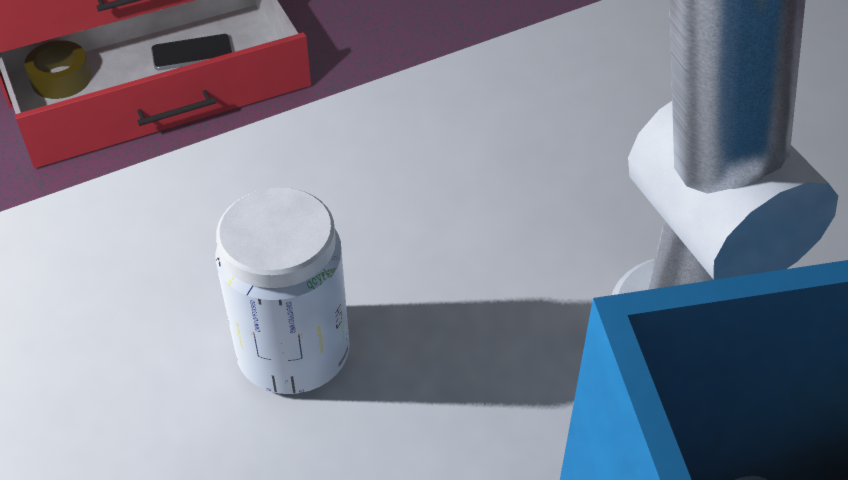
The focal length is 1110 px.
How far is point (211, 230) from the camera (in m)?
0.781
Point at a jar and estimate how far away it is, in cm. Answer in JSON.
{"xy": [283, 289], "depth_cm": 61.3}
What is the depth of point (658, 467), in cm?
40.5
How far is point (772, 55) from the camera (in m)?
0.488
